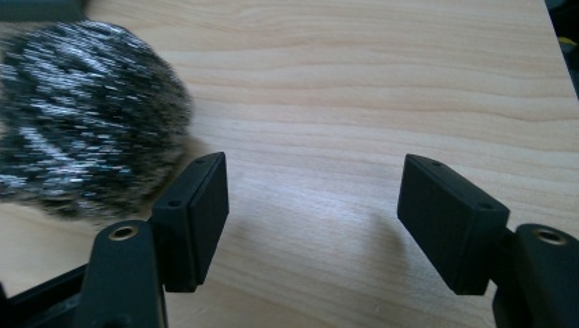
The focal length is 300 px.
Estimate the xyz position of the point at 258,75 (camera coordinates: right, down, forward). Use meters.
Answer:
(-0.015, -0.045, 0.151)

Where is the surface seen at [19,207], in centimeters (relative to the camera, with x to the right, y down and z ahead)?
(-10.7, 1.7, 11.7)

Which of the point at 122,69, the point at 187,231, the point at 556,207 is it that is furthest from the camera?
the point at 556,207

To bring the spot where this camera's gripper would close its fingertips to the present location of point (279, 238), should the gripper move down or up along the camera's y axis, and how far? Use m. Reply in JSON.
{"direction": "down", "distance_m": 0.021}

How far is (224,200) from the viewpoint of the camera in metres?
0.091

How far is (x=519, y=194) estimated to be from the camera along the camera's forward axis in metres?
0.118

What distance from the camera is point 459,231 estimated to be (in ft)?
0.224

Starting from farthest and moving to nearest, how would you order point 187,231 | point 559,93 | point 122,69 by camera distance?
point 559,93
point 122,69
point 187,231

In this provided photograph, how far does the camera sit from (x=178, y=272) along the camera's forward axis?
0.067 metres

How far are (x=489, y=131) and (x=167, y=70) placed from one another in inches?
5.39

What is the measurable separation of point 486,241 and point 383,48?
0.125 m

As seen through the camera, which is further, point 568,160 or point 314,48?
point 314,48

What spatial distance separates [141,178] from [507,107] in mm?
160

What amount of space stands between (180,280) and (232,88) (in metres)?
0.103

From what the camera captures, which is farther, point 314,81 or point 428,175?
point 314,81

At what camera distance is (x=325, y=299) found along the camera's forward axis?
99 mm

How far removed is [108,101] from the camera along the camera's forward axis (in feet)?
0.270

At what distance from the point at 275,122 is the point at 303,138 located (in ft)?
0.052

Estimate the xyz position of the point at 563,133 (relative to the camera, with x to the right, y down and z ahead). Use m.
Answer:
(0.123, -0.014, 0.132)

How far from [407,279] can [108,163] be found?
4.02 inches

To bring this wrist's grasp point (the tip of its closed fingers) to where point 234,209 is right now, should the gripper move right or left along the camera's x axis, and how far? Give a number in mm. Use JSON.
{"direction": "left", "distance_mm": 30}

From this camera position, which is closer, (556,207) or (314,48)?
(556,207)

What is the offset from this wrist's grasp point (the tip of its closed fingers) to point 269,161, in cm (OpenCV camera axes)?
(-1.7, -0.7, 1.4)

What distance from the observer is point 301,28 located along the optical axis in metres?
0.170

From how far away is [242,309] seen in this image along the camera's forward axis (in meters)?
0.098

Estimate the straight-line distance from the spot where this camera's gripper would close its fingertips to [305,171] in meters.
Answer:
0.012

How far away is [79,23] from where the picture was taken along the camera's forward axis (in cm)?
8.9
